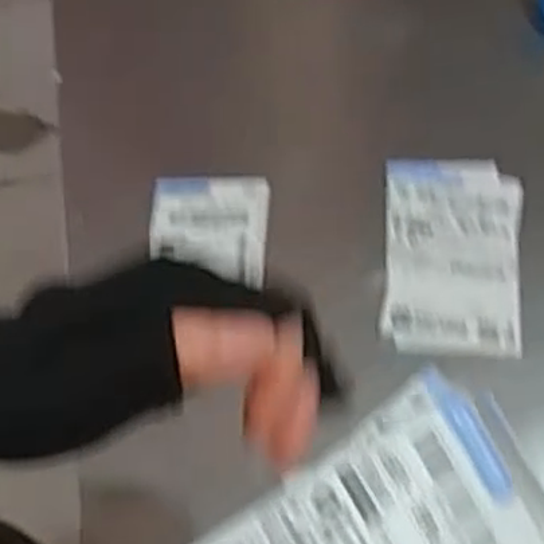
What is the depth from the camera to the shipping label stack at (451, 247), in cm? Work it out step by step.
Edge pixels: (451, 160), (451, 356)
Actual size parallel to the image plane ≈ 13.0 cm
Size in pixels = 356 − 160 = 196 px
Focal length ≈ 880 px
Depth = focal length × actual size / size in pixels = 880 × 13.0 / 196 = 58.4 cm
